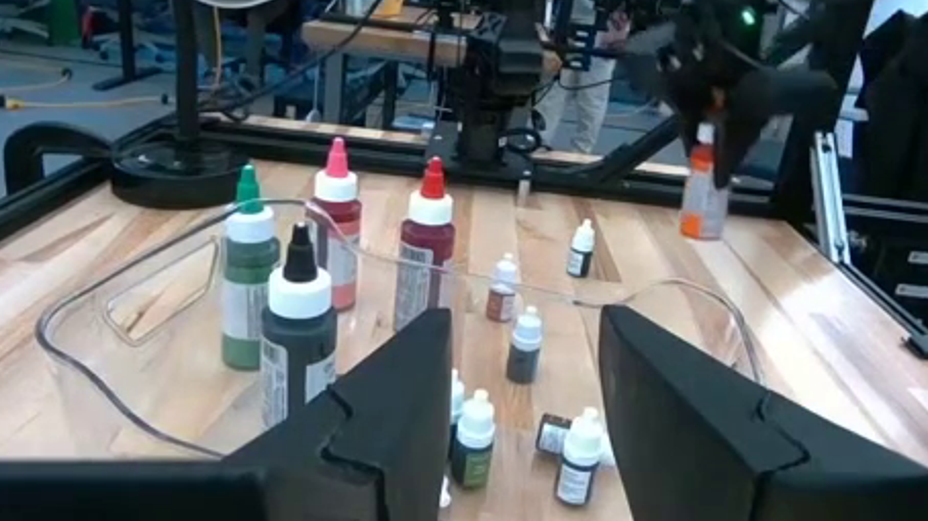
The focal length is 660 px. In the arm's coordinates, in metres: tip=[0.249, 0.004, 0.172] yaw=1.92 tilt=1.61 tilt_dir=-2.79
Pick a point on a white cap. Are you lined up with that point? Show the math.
White cap: pixel (477, 411)
Spot straight below the gripper: below the image
Error right in the image ≈ 0.008 m
Error up in the image ≈ 0.177 m
Image right, in the arm's axes = (cos(yaw), sin(yaw)) = (cos(1.92), sin(1.92)) = (-0.342, 0.940)
Image up, in the arm's axes = (-sin(yaw), cos(yaw)) = (-0.940, -0.342)
Move = error right × image right + error up × image up = 0.008 × (-0.342, 0.940) + 0.177 × (-0.940, -0.342) = (-0.169, -0.053) m
Target = tip + move = (0.249, 0.004) + (-0.169, -0.053) = (0.080, -0.049) m
Length of the move = √((-0.169)² + (-0.053)²) = 0.177 m
Lined up (within 0.02 m)? 0.177 ≥ 0.02, so no
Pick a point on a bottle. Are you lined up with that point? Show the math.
Bottle: pixel (299, 327)
Spot straight below the gripper: below the image
Error right in the image ≈ -0.070 m
Error up in the image ≈ 0.140 m
Image right, in the arm's axes = (cos(yaw), sin(yaw)) = (cos(1.92), sin(1.92)) = (-0.342, 0.940)
Image up, in the arm's axes = (-sin(yaw), cos(yaw)) = (-0.940, -0.342)
Move = error right × image right + error up × image up = -0.070 × (-0.342, 0.940) + 0.140 × (-0.940, -0.342) = (-0.108, -0.114) m
Target = tip + move = (0.249, 0.004) + (-0.108, -0.114) = (0.141, -0.110) m
Length of the move = √((-0.108)² + (-0.114)²) = 0.157 m
Lined up (within 0.02 m)? 0.157 ≥ 0.02, so no
